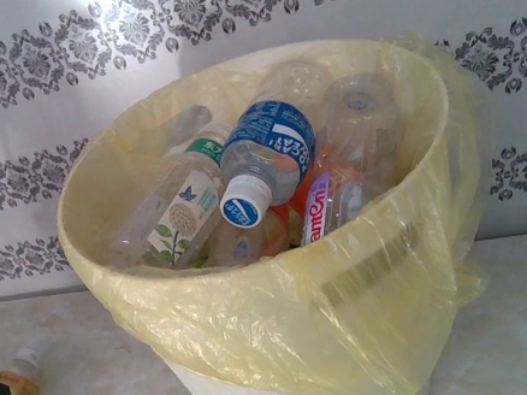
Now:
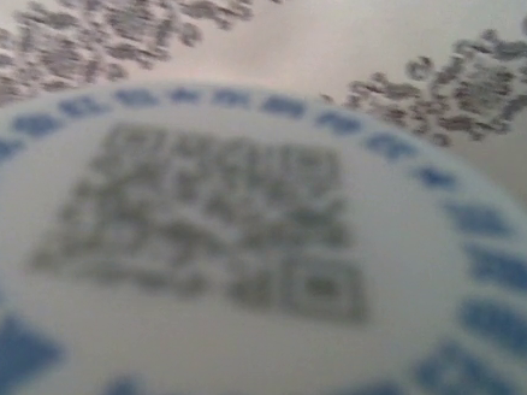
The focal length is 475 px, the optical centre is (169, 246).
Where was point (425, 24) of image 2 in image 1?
out of view
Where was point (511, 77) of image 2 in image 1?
out of view
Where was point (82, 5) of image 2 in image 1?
out of view
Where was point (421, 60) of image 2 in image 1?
out of view
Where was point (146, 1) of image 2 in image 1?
out of view
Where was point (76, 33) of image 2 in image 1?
out of view
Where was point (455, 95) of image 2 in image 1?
out of view
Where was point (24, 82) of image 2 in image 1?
out of view
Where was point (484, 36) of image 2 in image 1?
out of view
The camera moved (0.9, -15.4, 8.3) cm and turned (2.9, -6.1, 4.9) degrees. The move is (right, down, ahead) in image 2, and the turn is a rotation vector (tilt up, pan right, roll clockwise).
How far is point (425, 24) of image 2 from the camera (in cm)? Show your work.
Same point in image 1: out of view, so can't triangulate
Estimated depth ~ 27.0 cm
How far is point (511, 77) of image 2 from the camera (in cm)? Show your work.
Same point in image 1: out of view, so can't triangulate
Estimated depth ~ 27.9 cm
